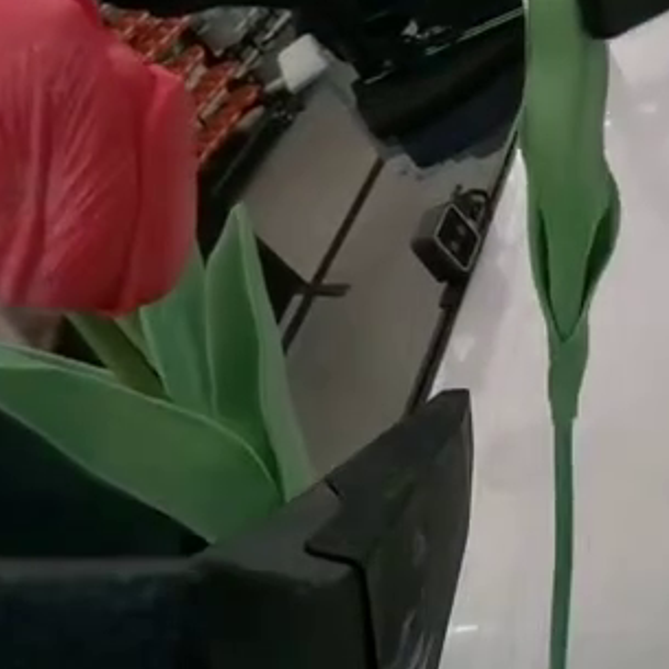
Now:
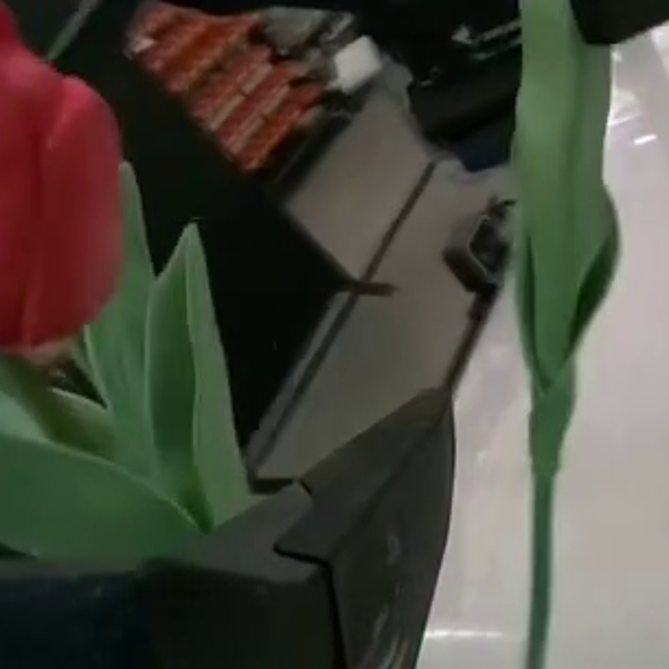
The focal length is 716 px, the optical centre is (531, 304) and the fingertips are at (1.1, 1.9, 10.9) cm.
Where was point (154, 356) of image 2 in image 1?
[215, 329]
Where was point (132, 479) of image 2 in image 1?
[226, 433]
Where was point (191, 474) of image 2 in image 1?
[263, 438]
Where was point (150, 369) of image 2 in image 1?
[211, 341]
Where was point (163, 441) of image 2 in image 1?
[224, 411]
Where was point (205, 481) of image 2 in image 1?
[275, 446]
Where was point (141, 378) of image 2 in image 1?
[200, 350]
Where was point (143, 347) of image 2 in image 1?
[201, 322]
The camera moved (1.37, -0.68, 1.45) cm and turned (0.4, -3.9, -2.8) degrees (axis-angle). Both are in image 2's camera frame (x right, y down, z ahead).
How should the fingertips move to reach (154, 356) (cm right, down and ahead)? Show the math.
Same point in image 1: (215, 329)
Lens distortion: small
With the camera's turn undone = (215, 329) rotated by (-0.4, 3.9, 2.8) degrees = (271, 319)
Shift in x = 271 - 154 = 117 px
Pixels from centre = 271 - 531 = -260 px
Depth = (focal length × move right - pixels from centre × move ahead) / shift = (716 × 1.37 - (-260) × 1.45) / 117 = (980.92 - (-377)) / 117 = 1357.92 / 117 = 11.6 cm
Right of the camera = (x - centre x) × depth / focal length = (154 - 531) × 11.6 / 716 = -6.1 cm
Down from the camera = (y - centre y) × depth / focal length = (356 - 304) × 11.6 / 716 = 0.8 cm
Offset = (right, down, depth) - fingertips = (-6.1, 0.8, 11.6) - (1.1, 1.9, 10.9) = (-7.2, -1.1, 0.7) cm
Is that point where the fingertips would close? no
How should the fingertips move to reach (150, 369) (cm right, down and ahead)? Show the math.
Same point in image 1: (211, 341)
Lens distortion: small
With the camera's turn undone = (211, 341) rotated by (-0.4, 3.9, 2.8) degrees = (266, 331)
Shift in x = 266 - 150 = 116 px
Pixels from centre = 266 - 531 = -265 px
Depth = (focal length × move right - pixels from centre × move ahead) / shift = (716 × 1.37 - (-265) × 1.45) / 116 = (980.92 - (-384.25)) / 116 = 1365.17 / 116 = 11.8 cm
Right of the camera = (x - centre x) × depth / focal length = (150 - 531) × 11.8 / 716 = -6.3 cm
Down from the camera = (y - centre y) × depth / focal length = (369 - 304) × 11.8 / 716 = 1.1 cm
Offset = (right, down, depth) - fingertips = (-6.3, 1.1, 11.8) - (1.1, 1.9, 10.9) = (-7.4, -0.8, 0.9) cm
Is that point where the fingertips would close? no
